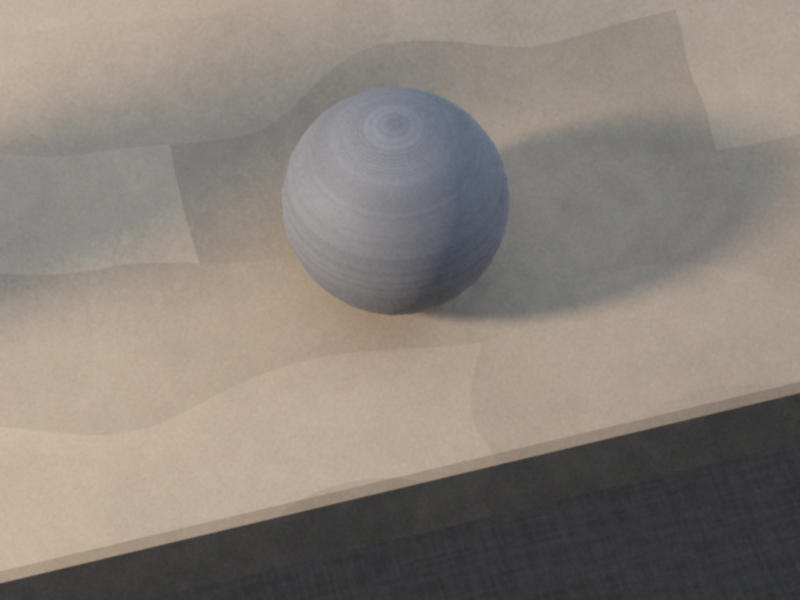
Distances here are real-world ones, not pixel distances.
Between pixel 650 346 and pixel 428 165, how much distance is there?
79mm

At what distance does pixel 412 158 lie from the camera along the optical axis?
37.0cm

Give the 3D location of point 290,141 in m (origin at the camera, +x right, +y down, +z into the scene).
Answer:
(-0.031, -0.045, 0.447)

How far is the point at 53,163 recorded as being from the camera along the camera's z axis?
444 millimetres

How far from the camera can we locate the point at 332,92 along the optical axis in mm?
458

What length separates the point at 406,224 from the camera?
1.212ft

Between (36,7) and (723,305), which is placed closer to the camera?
(723,305)

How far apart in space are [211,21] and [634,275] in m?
0.153

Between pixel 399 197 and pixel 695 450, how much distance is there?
0.106 metres

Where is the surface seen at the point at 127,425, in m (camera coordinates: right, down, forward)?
(-0.067, 0.031, 0.393)

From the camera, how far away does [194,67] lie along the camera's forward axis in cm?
46.5

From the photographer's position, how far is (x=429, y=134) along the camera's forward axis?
0.374 m

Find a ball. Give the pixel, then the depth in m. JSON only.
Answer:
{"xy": [395, 201], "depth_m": 0.369}

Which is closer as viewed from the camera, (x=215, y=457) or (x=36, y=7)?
(x=215, y=457)

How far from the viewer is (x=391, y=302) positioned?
0.384 metres

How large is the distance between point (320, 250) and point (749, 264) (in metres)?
0.118

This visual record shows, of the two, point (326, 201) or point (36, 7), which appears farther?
point (36, 7)

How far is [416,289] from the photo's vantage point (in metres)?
0.380
